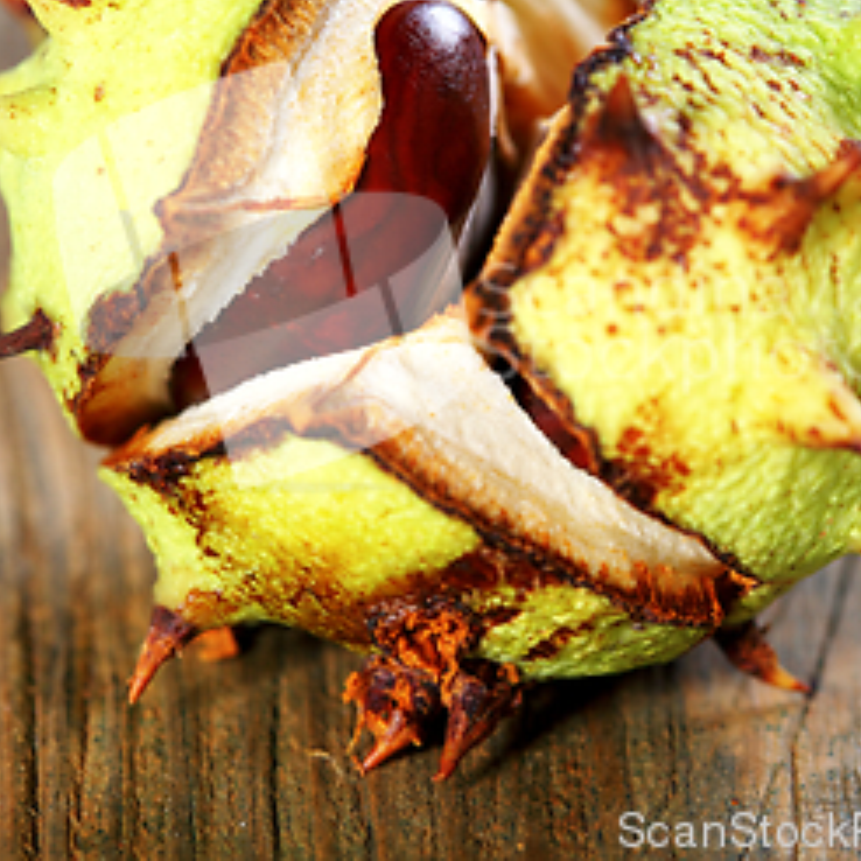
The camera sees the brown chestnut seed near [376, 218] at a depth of 116 mm.
